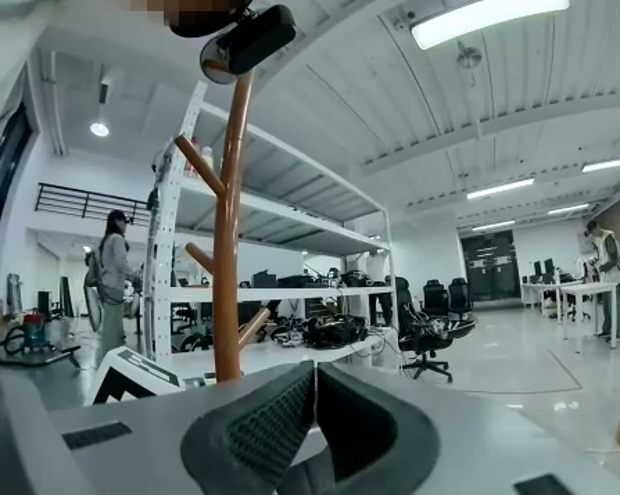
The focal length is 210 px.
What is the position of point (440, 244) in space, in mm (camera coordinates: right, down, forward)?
(3246, -90, 4723)

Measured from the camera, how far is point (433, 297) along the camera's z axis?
4.713 m

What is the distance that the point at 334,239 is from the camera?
1596 millimetres

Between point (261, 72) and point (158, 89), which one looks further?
point (158, 89)

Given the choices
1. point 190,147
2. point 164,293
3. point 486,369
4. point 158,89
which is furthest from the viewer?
point 158,89

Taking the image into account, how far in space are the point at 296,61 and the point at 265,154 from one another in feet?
2.813

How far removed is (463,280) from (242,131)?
5563mm

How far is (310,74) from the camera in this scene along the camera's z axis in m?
1.589

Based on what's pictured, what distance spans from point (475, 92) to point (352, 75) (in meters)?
1.311

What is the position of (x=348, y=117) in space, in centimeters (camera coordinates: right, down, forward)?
(42.6, -146.2, 212.5)

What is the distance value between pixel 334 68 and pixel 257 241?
165.9cm

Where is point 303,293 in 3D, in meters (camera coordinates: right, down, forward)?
(-0.036, 0.237, 1.066)

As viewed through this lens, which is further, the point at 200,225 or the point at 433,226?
the point at 433,226

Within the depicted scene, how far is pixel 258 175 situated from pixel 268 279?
81.6 cm

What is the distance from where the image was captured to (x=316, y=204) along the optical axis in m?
1.997

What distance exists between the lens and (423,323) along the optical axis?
1.981 meters

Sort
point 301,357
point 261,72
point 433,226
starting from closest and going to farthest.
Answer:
point 301,357, point 261,72, point 433,226

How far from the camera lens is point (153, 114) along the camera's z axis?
9.605 ft

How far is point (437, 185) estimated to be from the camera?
3530mm

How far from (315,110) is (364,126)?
0.629 m

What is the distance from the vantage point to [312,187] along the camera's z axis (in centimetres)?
166.2

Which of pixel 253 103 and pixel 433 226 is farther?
pixel 433 226

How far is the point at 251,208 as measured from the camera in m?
0.946
